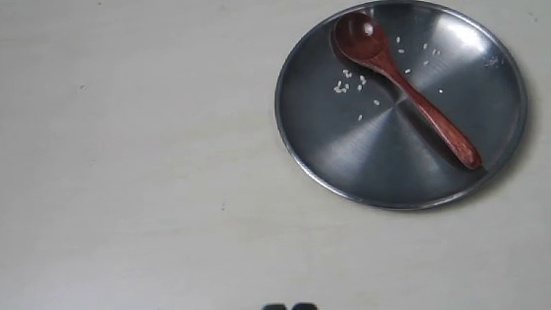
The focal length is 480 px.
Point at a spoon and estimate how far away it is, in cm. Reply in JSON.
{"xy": [360, 37], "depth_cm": 43.0}
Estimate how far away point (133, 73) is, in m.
0.446
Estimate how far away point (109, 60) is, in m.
0.453
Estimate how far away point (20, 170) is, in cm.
41.6
